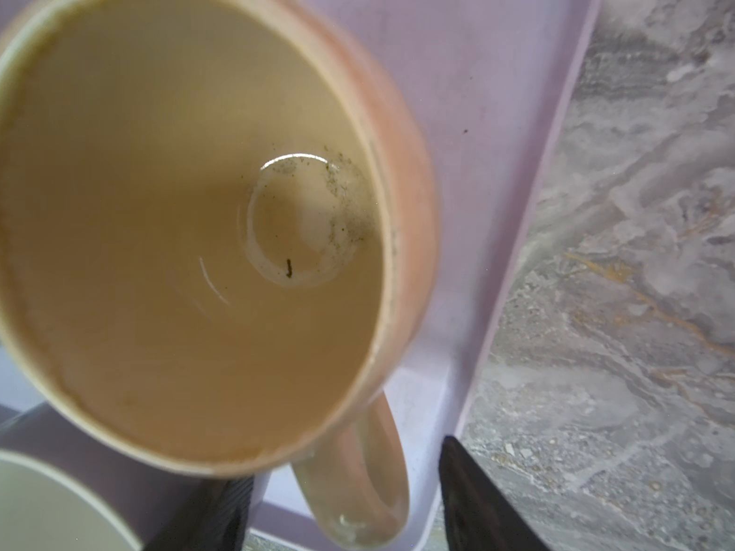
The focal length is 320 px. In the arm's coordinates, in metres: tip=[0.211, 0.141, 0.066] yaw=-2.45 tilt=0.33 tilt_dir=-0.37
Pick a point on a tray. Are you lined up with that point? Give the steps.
Tray: pixel (483, 61)
Going straight down, the gripper lands at: (343, 456)
Offset right in the picture ≈ 0.043 m
Offset up in the picture ≈ 0.119 m
Picture right, in the arm's axes = (cos(yaw), sin(yaw)) = (cos(-2.45), sin(-2.45)) = (-0.770, -0.638)
Picture up, in the arm's axes = (-sin(yaw), cos(yaw)) = (0.638, -0.770)
Move = offset right × picture right + offset up × picture up = 0.043 × (-0.770, -0.638) + 0.119 × (0.638, -0.770) = (0.043, -0.119) m
New position = tip + move = (0.211, 0.141) + (0.043, -0.119) = (0.254, 0.022) m
Length of the move = √(0.043² + (-0.119)²) = 0.127 m
Lined up (within 0.02 m)? 0.127 ≥ 0.02, so no
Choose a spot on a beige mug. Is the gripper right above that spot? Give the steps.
Beige mug: pixel (273, 192)
Going straight down, the gripper lands at: (343, 456)
Offset right in the picture ≈ -0.037 m
Offset up in the picture ≈ 0.076 m
Picture right, in the arm's axes = (cos(yaw), sin(yaw)) = (cos(-2.45), sin(-2.45)) = (-0.770, -0.638)
Picture up, in the arm's axes = (-sin(yaw), cos(yaw)) = (0.638, -0.770)
Move = offset right × picture right + offset up × picture up = -0.037 × (-0.770, -0.638) + 0.076 × (0.638, -0.770) = (0.077, -0.035) m
New position = tip + move = (0.211, 0.141) + (0.077, -0.035) = (0.288, 0.106) m
Length of the move = √(0.077² + (-0.035)²) = 0.085 m
Lined up (within 0.02 m)? 0.085 ≥ 0.02, so no
